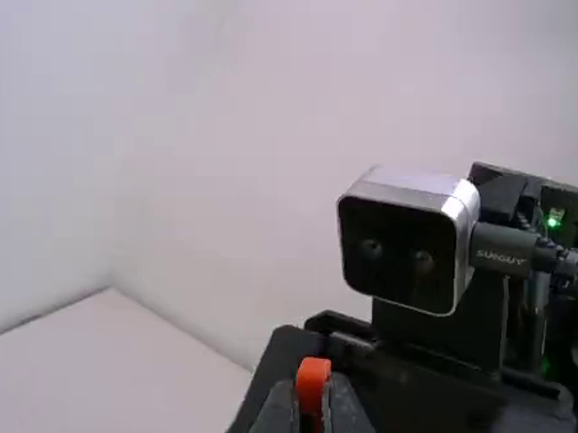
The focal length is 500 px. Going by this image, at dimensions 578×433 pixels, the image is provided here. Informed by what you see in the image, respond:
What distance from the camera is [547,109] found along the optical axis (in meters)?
0.832

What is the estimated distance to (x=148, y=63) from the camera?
817 millimetres

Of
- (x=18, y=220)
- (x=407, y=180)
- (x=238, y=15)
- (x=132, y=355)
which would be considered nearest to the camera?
(x=407, y=180)

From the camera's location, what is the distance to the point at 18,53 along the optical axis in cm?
57.7

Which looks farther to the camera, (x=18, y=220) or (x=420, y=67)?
(x=420, y=67)

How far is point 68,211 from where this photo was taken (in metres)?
0.804

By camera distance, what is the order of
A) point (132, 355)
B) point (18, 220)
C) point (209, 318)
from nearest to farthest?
point (18, 220) → point (132, 355) → point (209, 318)

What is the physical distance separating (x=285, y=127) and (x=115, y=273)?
473 mm

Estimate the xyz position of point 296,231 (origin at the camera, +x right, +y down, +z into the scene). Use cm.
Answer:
(1.4, 3.0, 95.8)

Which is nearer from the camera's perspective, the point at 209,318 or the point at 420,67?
the point at 420,67

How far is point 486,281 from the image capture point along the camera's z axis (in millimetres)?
158

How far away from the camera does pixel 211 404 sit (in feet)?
2.779

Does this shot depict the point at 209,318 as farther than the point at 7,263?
Yes

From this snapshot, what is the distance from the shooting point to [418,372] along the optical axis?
0.544ft

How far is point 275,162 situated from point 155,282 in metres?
0.358

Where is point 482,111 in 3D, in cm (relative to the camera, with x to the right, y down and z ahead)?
(33.8, -18.3, 85.7)

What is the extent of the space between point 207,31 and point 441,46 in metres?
0.428

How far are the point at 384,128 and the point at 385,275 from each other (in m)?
0.770

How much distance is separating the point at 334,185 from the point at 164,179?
1.127ft

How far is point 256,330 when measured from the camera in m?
1.000

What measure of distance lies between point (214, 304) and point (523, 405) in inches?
35.58

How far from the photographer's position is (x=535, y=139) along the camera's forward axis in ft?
2.760

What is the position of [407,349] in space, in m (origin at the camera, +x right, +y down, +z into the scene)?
(0.043, 0.049, 0.181)
